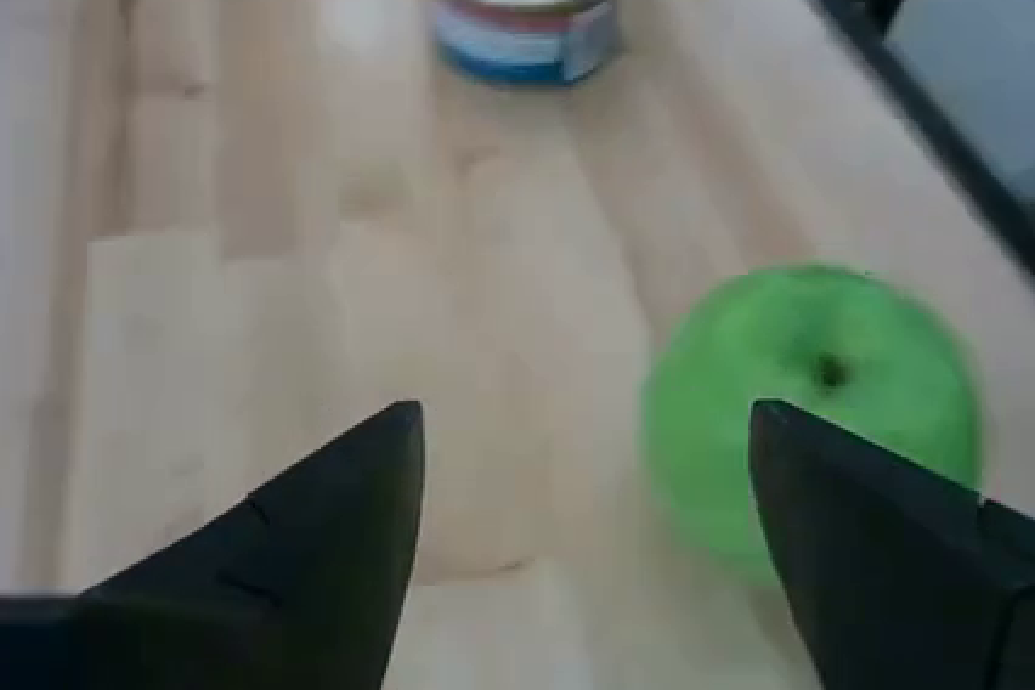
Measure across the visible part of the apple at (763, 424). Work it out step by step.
True span ≈ 7.5 cm
Endpoints: (651, 478), (950, 337)
Span in pixels = √((950 - 651)² + (478 - 337)²) = 331 px
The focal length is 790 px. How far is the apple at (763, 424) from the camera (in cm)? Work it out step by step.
Distance = focal length · true span / span in pixels = 790 · 7.5 / 331 = 17.9 cm
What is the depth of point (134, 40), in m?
0.339
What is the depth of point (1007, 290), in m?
0.273
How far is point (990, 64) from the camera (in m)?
1.463
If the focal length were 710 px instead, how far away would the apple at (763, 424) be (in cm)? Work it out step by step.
Distance = focal length · true span / span in pixels = 710 · 7.5 / 331 = 16.1 cm
